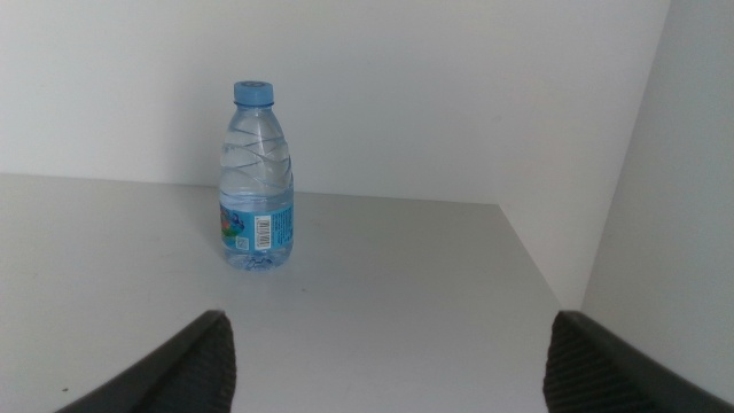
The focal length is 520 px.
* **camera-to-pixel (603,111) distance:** 63.1 centimetres
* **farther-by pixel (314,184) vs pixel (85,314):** 26.9 centimetres
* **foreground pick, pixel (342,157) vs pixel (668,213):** Pixel (668,213)
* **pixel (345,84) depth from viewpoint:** 61.7 centimetres
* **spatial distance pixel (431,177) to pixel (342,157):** 11.9 centimetres
